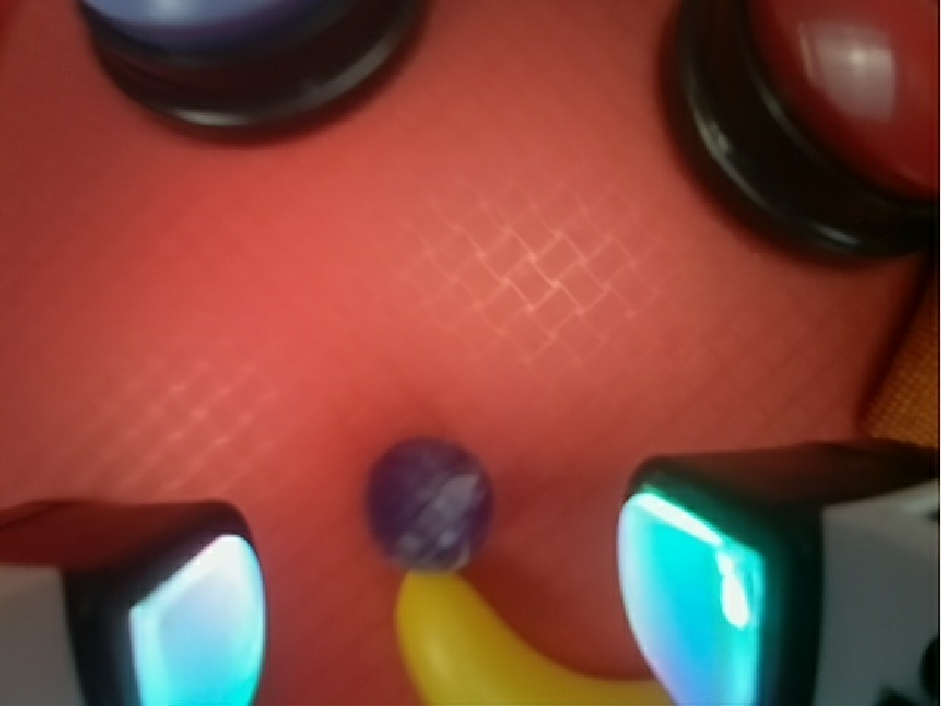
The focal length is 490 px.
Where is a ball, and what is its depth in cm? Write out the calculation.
Pixel: (430, 493)
Edge pixels: (430, 439), (430, 569)
Apparent span = 569 - 439 = 130 px
Real span ≈ 2.3 cm
Depth = focal length × real span / apparent span = 490 × 2.3 / 130 = 8.7 cm
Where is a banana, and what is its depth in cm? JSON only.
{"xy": [465, 658], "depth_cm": 8.9}
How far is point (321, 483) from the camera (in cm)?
10.8
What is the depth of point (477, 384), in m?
0.108
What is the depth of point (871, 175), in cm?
8.2
